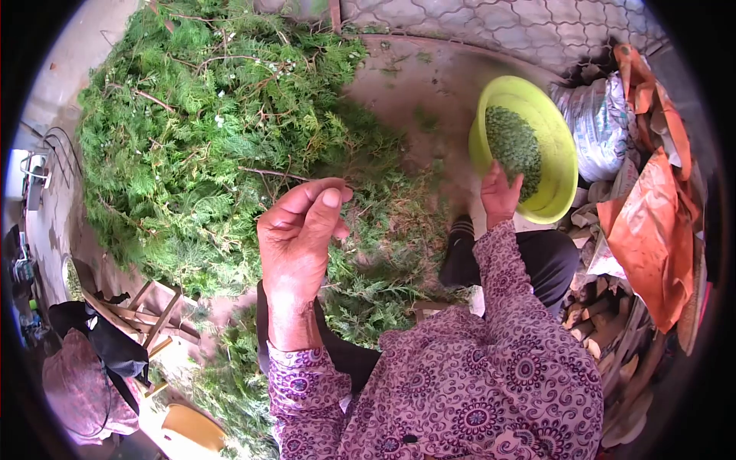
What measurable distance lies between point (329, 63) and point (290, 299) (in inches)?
27.95

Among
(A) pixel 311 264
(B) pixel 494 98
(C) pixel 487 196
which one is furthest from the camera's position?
(B) pixel 494 98

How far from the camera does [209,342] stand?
0.66 m

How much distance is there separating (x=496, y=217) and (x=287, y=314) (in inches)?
16.77

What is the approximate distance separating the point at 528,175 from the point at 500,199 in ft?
1.40

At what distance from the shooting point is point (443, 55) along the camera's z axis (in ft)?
2.17

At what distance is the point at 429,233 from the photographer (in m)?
0.70

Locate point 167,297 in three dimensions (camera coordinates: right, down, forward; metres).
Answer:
(-0.753, 0.264, 0.646)

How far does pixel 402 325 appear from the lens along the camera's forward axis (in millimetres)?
668

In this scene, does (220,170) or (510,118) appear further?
(510,118)

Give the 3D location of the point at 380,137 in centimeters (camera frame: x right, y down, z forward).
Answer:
(5.1, -26.5, 65.1)

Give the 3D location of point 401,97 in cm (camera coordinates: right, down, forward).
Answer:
(12.3, -42.0, 66.3)

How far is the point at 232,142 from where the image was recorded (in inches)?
19.57

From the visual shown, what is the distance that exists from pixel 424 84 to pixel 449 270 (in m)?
0.61

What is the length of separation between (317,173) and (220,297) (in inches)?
21.05

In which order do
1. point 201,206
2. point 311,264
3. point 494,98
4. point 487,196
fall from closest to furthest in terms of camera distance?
point 311,264, point 487,196, point 201,206, point 494,98

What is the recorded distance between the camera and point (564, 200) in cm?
57.4

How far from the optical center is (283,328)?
7.45 inches

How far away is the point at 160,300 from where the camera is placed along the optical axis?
0.65m

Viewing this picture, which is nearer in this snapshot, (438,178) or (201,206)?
(201,206)

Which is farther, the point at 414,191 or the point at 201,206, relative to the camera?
the point at 414,191

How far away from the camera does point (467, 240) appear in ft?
2.07

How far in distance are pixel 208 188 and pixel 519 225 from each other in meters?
1.02
